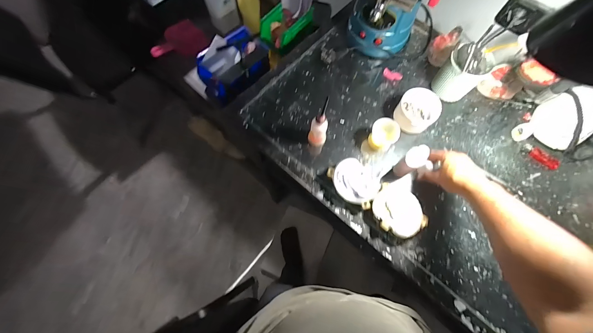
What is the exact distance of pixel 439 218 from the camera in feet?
1.847

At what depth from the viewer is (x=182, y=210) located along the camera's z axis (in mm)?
1331

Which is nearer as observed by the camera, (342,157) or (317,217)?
(342,157)

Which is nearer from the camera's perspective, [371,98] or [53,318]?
[371,98]

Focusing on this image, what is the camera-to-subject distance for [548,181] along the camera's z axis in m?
0.595

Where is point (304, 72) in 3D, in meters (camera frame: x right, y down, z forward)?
(0.023, -0.257, 0.686)

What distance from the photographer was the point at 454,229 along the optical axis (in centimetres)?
55.7

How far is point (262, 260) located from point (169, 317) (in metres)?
0.487

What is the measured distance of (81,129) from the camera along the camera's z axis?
108.4 centimetres

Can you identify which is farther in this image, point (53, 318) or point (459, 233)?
point (53, 318)

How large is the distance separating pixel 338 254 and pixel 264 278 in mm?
383

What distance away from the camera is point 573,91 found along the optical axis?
0.580 metres

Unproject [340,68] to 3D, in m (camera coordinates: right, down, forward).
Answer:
(0.121, -0.269, 0.689)

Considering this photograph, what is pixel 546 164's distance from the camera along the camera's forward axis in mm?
605

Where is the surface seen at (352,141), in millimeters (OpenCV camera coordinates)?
(140, -63, 625)

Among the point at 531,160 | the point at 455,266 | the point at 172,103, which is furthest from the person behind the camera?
the point at 172,103

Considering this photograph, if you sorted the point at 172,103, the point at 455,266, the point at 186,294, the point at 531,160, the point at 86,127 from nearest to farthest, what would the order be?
the point at 455,266, the point at 531,160, the point at 86,127, the point at 186,294, the point at 172,103

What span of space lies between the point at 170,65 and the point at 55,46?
1.492ft

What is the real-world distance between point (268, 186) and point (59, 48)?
1128mm

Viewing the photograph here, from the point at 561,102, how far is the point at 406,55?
1.234ft

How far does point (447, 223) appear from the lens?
56.0cm

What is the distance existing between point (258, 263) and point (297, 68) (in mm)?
985

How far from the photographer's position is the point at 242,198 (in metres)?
1.327
